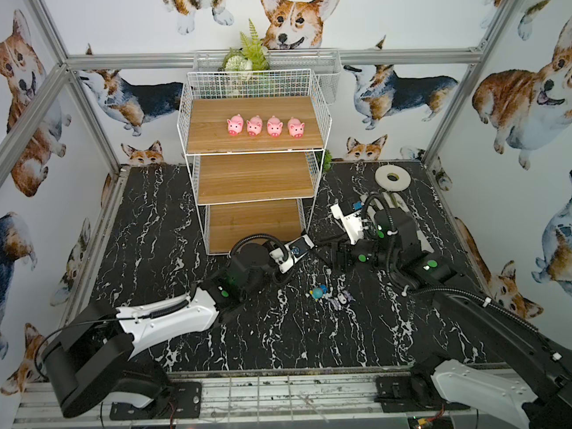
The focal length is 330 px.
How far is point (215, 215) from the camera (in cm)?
108.2
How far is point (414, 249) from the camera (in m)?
0.60
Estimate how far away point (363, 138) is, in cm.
119.9
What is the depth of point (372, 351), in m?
0.82
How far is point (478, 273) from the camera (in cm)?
100.5
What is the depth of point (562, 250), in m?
0.74
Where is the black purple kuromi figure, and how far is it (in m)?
(343, 298), 0.879 m
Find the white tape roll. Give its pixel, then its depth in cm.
(389, 176), 119.4 cm
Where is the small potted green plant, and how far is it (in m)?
(328, 155), 1.059 m
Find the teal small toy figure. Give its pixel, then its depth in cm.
(317, 293), 89.8 cm
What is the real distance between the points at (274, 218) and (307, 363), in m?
0.43
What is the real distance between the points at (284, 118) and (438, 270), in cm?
41.8
